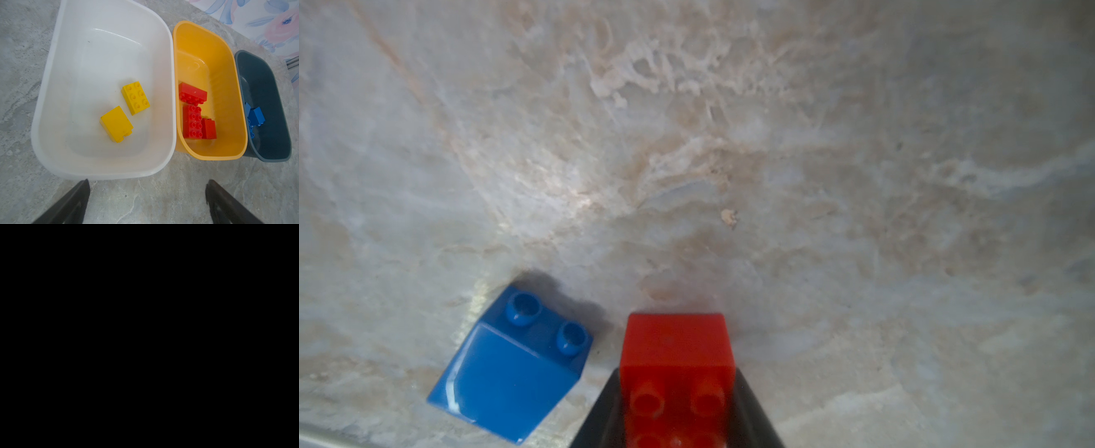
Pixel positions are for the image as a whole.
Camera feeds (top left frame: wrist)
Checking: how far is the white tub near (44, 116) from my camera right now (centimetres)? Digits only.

12.8

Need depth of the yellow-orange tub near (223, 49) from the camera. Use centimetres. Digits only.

29.3

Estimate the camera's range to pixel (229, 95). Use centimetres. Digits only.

28.3

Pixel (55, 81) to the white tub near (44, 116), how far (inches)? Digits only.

1.7

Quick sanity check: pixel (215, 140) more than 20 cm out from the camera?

Yep.

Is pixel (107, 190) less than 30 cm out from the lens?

Yep.

